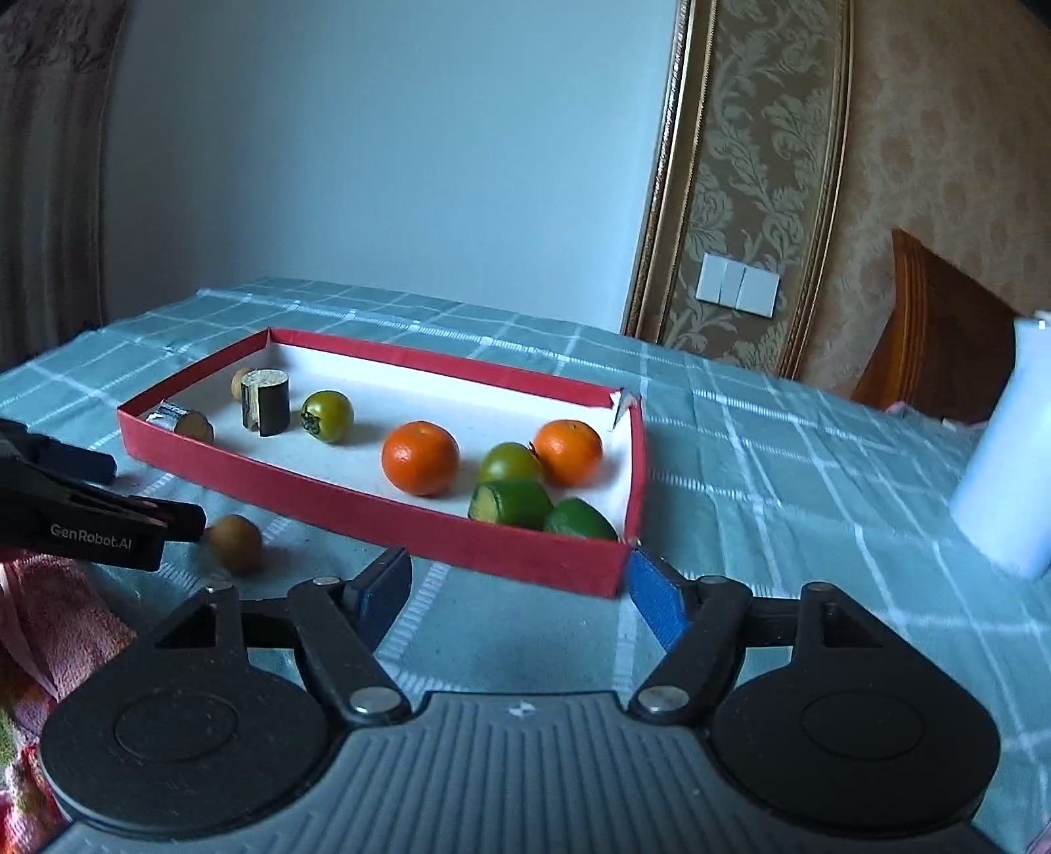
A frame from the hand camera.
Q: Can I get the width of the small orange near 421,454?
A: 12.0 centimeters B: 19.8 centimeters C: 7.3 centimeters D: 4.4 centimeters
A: D
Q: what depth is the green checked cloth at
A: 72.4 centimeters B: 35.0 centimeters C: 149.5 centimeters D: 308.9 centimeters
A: B
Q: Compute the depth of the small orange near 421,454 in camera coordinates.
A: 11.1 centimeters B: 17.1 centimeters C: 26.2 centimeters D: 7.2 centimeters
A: C
